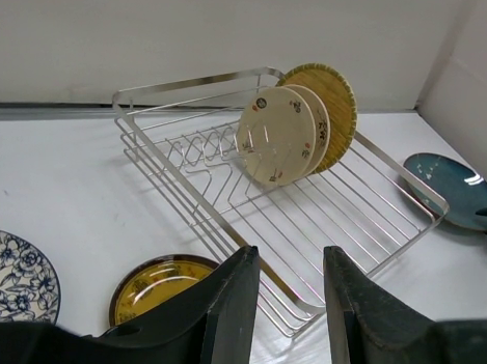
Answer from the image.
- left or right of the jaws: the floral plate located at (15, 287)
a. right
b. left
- b. left
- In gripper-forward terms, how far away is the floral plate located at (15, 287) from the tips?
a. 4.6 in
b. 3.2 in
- a. 4.6 in
